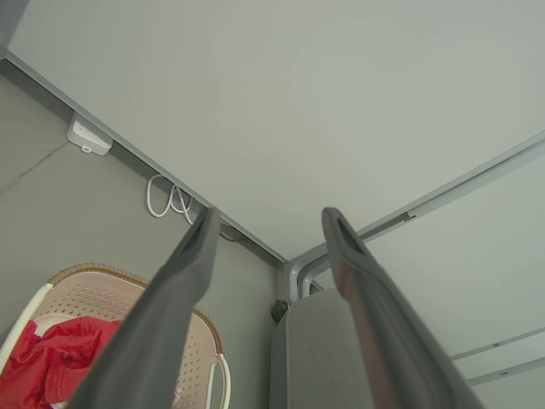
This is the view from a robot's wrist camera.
Q: What's the z-distance of the point at (497, 92) from the camera?
[1] 1.19 m
[2] 0.58 m
A: [2] 0.58 m
Q: With the point at (357, 39) as zero, what's the depth of the point at (302, 287)?
[1] 0.30 m
[2] 0.68 m
[3] 0.45 m
A: [3] 0.45 m
Q: Of the point at (250, 96) and the point at (268, 300), which is a longer way from the camera?
[1] the point at (250, 96)
[2] the point at (268, 300)
A: [2] the point at (268, 300)
Q: How far off is the point at (213, 339) from whoever took this picture?
[1] 0.49 m
[2] 0.27 m
A: [1] 0.49 m
Q: distance from camera to the point at (286, 63)?
[1] 1.21 m
[2] 0.55 m
A: [2] 0.55 m
Q: how far apart the point at (268, 300) and the point at (497, 92)
[1] 0.82 m
[2] 0.28 m
[3] 0.48 m
[4] 0.16 m
A: [1] 0.82 m
